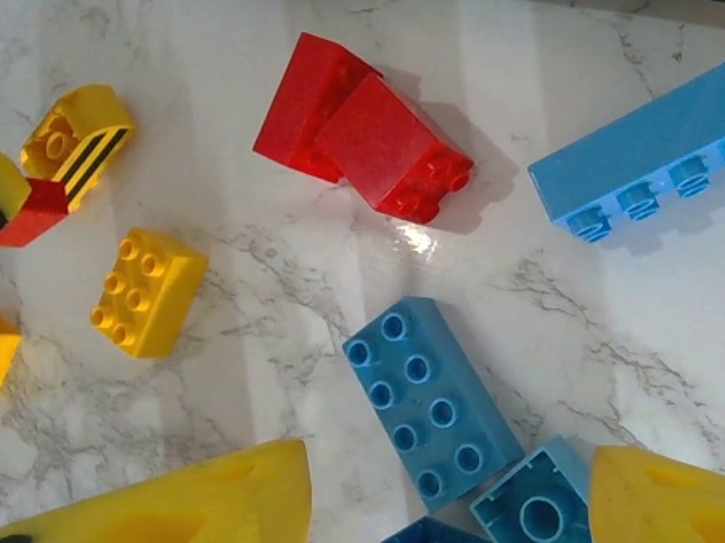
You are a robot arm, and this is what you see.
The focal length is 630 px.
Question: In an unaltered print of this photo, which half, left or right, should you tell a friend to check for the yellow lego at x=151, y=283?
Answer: Left

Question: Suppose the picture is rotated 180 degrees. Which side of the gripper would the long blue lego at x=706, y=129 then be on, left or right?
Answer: Left

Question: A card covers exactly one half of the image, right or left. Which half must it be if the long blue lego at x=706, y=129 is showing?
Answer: Left

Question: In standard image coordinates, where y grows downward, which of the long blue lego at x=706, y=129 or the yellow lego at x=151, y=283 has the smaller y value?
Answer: The long blue lego

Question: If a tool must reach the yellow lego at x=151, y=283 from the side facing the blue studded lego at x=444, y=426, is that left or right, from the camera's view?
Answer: Right

